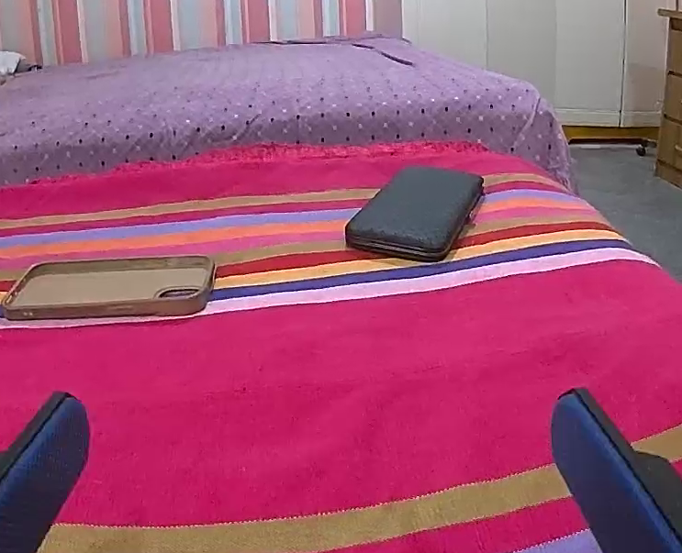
Assess if the spot at (x=561, y=538) is at a larger distance from the camera than the spot at (x=495, y=48).
Nope
Assess if the spot at (x=12, y=311) is at a larger distance from the camera than the spot at (x=133, y=204).
Nope
Assess if the spot at (x=542, y=544) is at a larger distance from the camera than the spot at (x=401, y=431).
Nope
